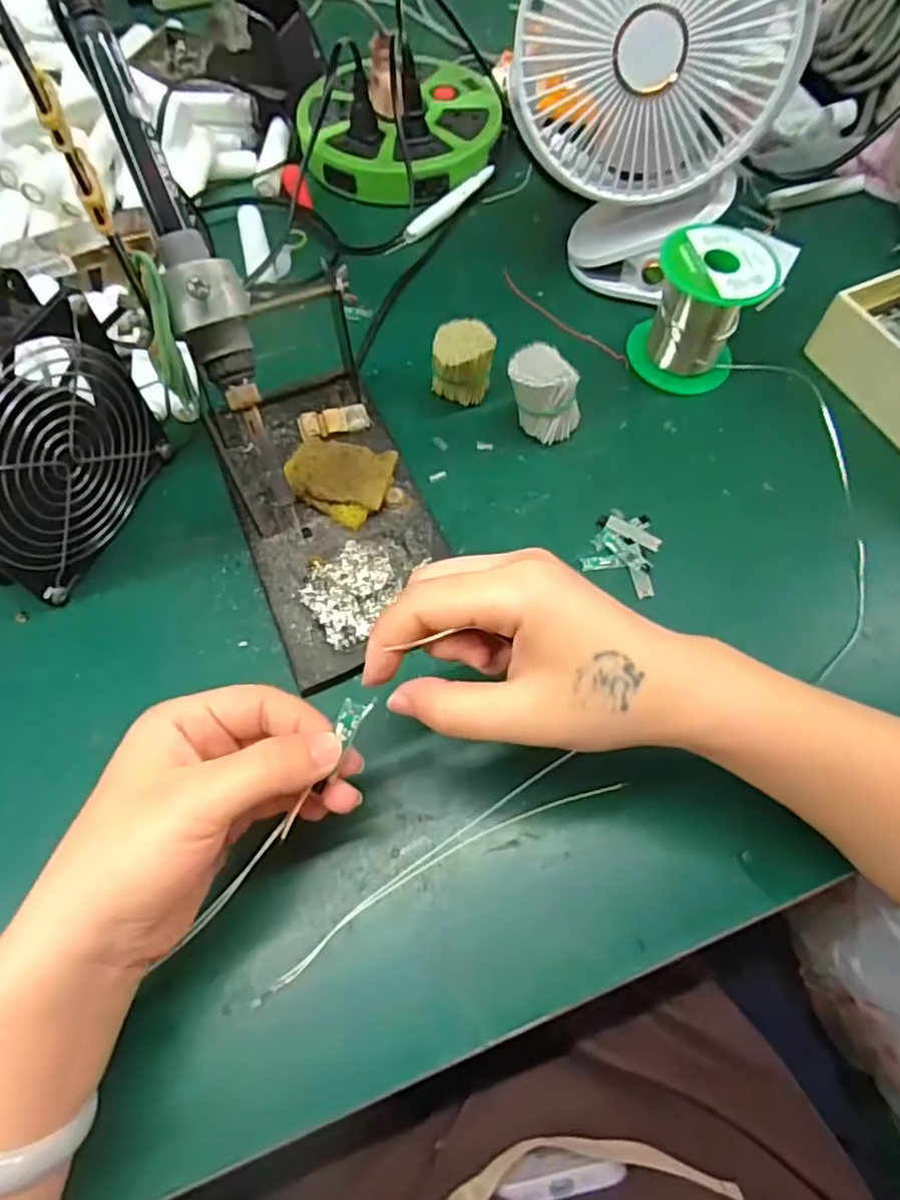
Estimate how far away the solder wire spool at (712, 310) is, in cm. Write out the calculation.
Edge pixels: (736, 228), (675, 395)
Physical span ~ 11.1 cm
Span in pixels = sqrt((736 - 675)**2 + (395 - 228)**2) = 178 px
Focal length ~ 650 px
Depth = focal length * physical span / span in pixels = 650 * 11.1 / 178 = 40.5 cm
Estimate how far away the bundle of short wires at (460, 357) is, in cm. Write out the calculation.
Edge pixels: (464, 318), (464, 407)
Physical span ~ 5.4 cm
Span in pixels = 407 - 318 = 89 px
Depth = focal length * physical span / span in pixels = 650 * 5.4 / 89 = 39.4 cm
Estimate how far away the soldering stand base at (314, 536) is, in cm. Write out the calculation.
Edge pixels: (263, 399), (358, 670)
Physical span ~ 16.4 cm
Span in pixels = sqrt((358 - 263)**2 + (670 - 399)**2) = 287 px
Depth = focal length * physical span / span in pixels = 650 * 16.4 / 287 = 37.1 cm
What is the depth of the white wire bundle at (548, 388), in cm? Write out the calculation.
Edge pixels: (535, 342), (559, 443)
Physical span ~ 6.2 cm
Span in pixels = sqrt((559 - 535)**2 + (443 - 342)**2) = 104 px
Depth = focal length * physical span / span in pixels = 650 * 6.2 / 104 = 38.8 cm
